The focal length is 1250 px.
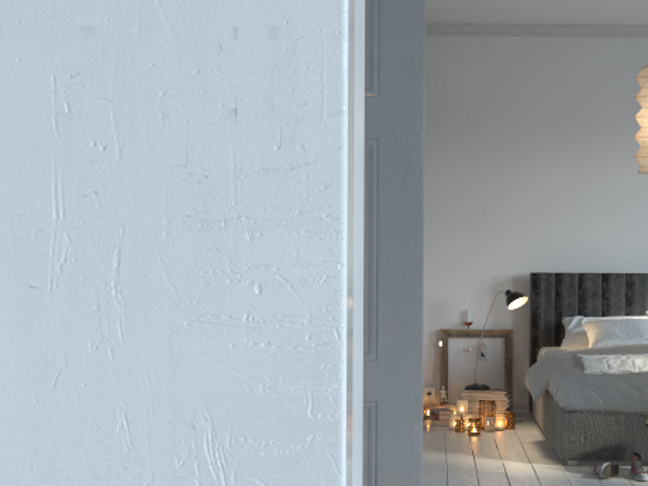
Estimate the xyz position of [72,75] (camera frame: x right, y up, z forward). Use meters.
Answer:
(-0.08, 0.05, 0.40)

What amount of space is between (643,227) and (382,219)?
19.4ft

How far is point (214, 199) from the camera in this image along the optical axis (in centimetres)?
39

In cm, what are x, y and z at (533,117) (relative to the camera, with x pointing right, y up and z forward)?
(151, 91, 899)

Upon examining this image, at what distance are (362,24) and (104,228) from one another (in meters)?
0.31

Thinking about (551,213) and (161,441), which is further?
(551,213)

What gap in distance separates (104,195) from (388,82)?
3.05 meters

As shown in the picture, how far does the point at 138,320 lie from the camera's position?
0.39m

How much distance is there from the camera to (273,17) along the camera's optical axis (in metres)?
0.39

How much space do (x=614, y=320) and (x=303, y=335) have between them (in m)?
8.09

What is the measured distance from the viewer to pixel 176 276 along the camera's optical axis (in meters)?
0.39

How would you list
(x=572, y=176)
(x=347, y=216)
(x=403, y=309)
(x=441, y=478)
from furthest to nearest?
(x=572, y=176)
(x=441, y=478)
(x=403, y=309)
(x=347, y=216)

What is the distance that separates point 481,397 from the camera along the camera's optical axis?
855 centimetres

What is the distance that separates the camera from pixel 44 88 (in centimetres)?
40

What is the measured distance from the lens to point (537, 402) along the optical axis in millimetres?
8354

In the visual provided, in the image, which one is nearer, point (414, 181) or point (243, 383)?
point (243, 383)

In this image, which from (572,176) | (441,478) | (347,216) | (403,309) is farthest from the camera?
(572,176)

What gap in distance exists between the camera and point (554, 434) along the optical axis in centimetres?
722

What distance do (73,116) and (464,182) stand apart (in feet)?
28.6

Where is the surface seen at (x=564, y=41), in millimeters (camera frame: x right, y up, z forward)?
(1734, 1454, 8977)

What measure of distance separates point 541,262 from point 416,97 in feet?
18.9

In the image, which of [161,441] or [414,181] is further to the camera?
[414,181]

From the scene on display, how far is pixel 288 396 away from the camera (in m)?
0.39
